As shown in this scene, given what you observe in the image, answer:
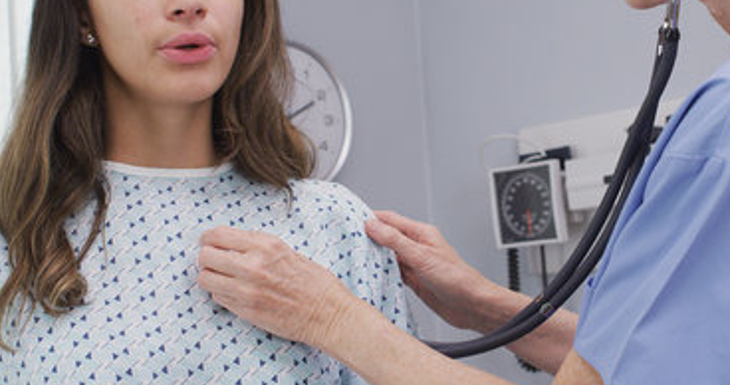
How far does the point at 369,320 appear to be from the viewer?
103 centimetres

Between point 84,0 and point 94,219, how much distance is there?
0.25 m

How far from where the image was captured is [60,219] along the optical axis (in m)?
1.18

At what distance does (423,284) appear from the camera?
51.9 inches

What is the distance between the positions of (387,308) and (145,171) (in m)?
0.33

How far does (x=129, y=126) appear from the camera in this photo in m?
1.25

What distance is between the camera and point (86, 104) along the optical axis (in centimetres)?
123

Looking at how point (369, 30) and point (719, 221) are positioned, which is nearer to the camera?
point (719, 221)

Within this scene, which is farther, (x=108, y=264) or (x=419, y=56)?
(x=419, y=56)

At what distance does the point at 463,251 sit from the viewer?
265 centimetres

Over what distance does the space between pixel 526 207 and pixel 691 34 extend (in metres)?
0.53

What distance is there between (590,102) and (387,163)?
2.07 feet

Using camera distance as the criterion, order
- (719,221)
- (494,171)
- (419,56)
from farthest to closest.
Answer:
(419,56) > (494,171) > (719,221)

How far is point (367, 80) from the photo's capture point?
2734 millimetres

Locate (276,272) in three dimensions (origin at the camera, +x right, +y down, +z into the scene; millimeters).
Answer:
(-91, 83, 1083)

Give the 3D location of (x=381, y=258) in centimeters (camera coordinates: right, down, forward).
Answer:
(2, 8, 127)

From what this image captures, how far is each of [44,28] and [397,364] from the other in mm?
584

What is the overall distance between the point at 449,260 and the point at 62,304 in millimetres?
462

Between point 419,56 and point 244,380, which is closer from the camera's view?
point 244,380

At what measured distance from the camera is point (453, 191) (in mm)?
2706

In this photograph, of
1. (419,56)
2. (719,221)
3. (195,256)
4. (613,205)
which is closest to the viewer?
(719,221)

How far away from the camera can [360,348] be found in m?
1.02

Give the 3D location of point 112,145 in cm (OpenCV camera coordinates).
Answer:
(-30, -6, 126)
